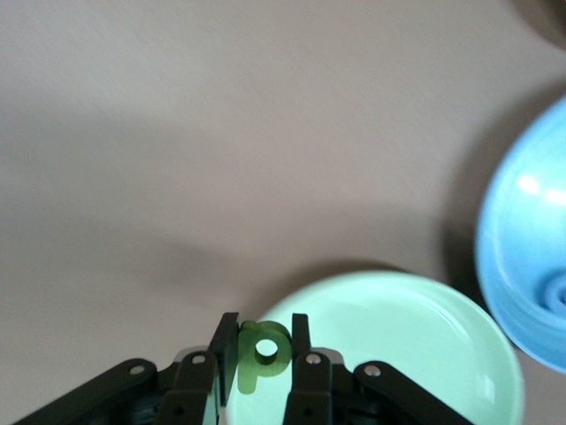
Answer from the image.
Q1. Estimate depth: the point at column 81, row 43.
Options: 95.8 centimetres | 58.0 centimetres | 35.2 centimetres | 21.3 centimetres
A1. 21.3 centimetres

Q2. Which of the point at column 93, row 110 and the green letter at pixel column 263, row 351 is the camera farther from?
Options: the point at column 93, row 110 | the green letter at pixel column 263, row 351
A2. the point at column 93, row 110

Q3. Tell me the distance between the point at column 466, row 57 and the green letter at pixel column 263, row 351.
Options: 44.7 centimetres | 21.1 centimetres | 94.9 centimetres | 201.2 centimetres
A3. 21.1 centimetres

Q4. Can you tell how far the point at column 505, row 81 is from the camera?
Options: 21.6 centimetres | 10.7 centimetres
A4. 21.6 centimetres

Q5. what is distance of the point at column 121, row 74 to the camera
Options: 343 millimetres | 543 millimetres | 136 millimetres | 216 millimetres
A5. 216 millimetres

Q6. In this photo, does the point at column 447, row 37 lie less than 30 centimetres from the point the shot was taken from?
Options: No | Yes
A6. Yes

